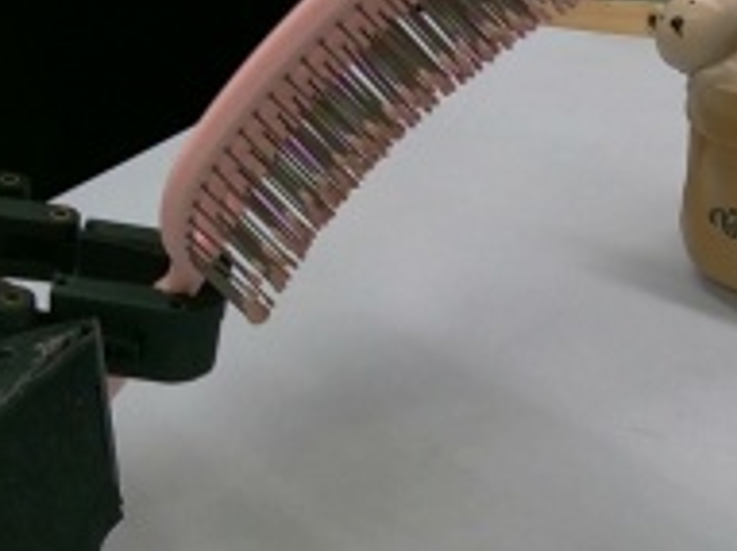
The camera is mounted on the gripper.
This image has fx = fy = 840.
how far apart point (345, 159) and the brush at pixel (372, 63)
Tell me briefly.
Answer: Looks like 22mm.
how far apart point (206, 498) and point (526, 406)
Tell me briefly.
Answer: Looks like 110mm.
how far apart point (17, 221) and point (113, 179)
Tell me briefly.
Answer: Looks like 340mm.
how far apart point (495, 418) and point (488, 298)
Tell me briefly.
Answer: Looks like 66mm.
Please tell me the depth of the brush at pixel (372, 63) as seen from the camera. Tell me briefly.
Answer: About 178mm.
